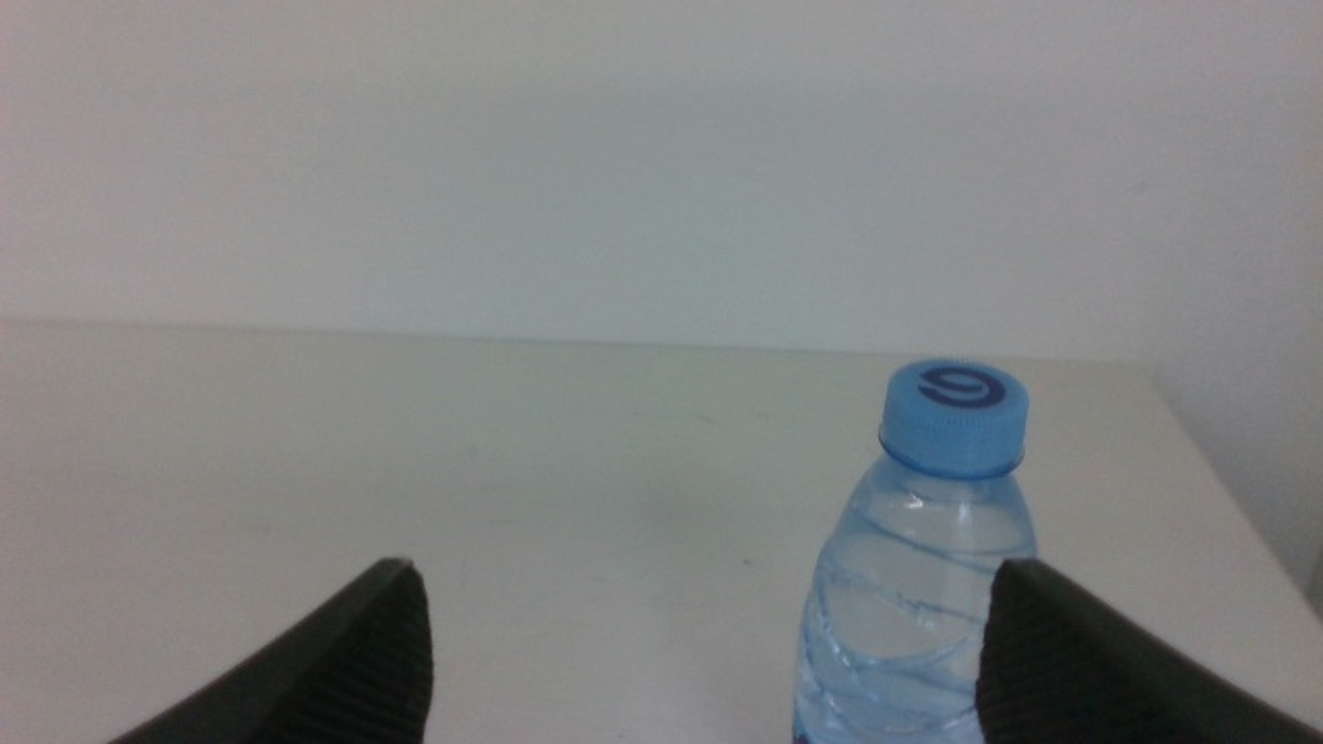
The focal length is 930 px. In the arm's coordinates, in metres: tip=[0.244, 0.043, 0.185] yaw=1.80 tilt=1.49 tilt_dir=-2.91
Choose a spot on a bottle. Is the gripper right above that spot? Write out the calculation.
Bottle: pixel (916, 590)
Going straight down, the gripper lands: below the image
Offset right in the image ≈ 0.048 m
Offset up in the image ≈ 0.072 m
Image right, in the arm's axes = (cos(yaw), sin(yaw)) = (cos(1.80), sin(1.80)) = (-0.227, 0.974)
Image up, in the arm's axes = (-sin(yaw), cos(yaw)) = (-0.974, -0.227)
Move = offset right · image right + offset up · image up = 0.048 · (-0.227, 0.974) + 0.072 · (-0.974, -0.227) = (-0.081, 0.030) m
New position = tip + move = (0.244, 0.043) + (-0.081, 0.030) = (0.163, 0.073) m
Length of the move = √((-0.081)² + 0.030²) = 0.086 m
Lined up (within 0.02 m)? 0.086 ≥ 0.02, so no
